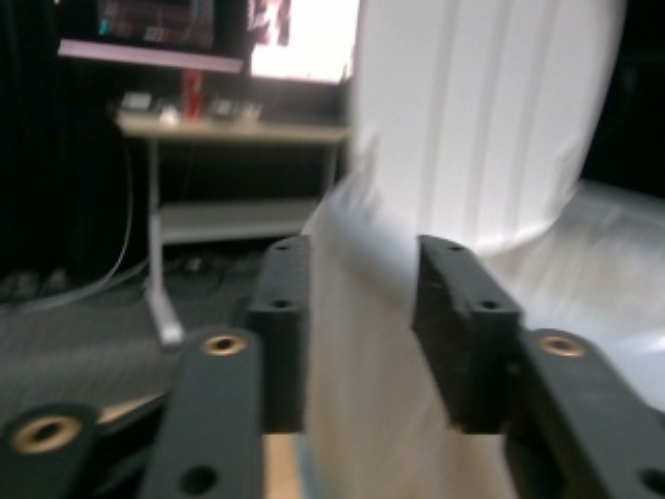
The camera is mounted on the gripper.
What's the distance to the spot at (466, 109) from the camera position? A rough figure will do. Approx. 21 cm
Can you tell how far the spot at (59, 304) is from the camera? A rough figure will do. Approx. 166 cm
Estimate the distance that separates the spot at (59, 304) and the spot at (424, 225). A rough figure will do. Approx. 182 cm
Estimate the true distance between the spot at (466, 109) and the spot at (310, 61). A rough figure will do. Approx. 170 cm
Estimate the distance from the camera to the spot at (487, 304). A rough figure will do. Approx. 8 cm
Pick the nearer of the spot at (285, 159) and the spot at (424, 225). The spot at (424, 225)
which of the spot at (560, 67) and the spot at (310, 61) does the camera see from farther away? The spot at (310, 61)
